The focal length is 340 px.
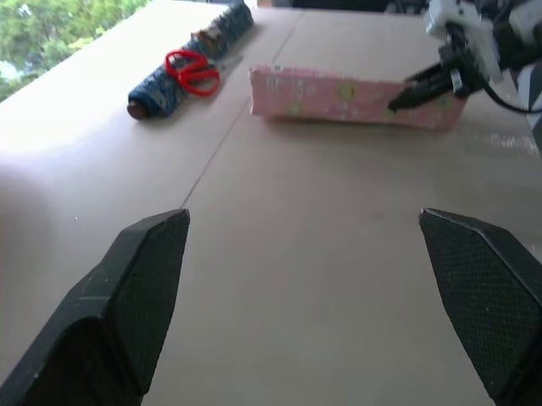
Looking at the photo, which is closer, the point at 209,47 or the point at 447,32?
the point at 447,32

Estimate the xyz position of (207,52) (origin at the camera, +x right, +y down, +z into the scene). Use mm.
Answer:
(-106, -254, 551)

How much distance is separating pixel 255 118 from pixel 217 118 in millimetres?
55

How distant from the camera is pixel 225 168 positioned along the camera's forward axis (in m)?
0.400

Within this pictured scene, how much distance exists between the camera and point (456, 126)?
1.387 feet

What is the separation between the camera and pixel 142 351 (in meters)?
0.067

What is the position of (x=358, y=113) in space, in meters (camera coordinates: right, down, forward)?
(0.109, -0.114, 0.414)

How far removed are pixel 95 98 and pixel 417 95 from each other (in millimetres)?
485

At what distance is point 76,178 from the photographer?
40.7 cm

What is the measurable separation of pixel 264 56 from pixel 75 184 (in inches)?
15.22

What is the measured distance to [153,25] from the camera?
0.761 m

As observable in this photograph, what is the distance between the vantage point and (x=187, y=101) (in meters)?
0.506

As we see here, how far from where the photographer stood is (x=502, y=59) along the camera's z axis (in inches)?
13.01

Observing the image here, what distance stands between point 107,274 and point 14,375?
20mm

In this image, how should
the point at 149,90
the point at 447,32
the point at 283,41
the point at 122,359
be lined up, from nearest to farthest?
the point at 122,359, the point at 447,32, the point at 149,90, the point at 283,41

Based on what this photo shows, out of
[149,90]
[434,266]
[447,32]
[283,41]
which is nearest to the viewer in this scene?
[434,266]

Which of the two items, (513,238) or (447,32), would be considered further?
(447,32)

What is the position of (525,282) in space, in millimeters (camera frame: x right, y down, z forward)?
(47, 14, 60)

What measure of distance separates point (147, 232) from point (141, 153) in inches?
15.36

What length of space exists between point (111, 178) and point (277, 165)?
7.95 inches

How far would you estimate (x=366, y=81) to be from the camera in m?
0.384

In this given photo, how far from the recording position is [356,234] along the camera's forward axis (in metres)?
0.324
